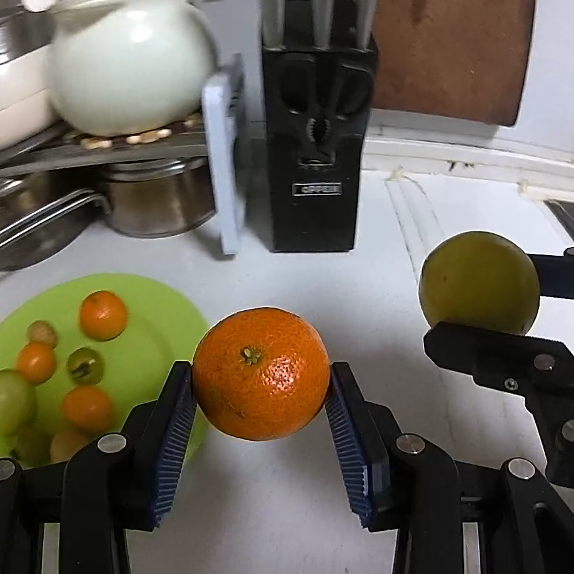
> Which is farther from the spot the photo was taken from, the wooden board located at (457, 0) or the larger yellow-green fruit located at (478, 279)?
The wooden board is further away.
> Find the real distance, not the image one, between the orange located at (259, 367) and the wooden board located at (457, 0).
Straight line: 18.0 inches.
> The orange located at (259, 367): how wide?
Looks like 1.6 inches.
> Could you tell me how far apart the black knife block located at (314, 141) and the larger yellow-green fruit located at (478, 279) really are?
Close to 8.6 inches.
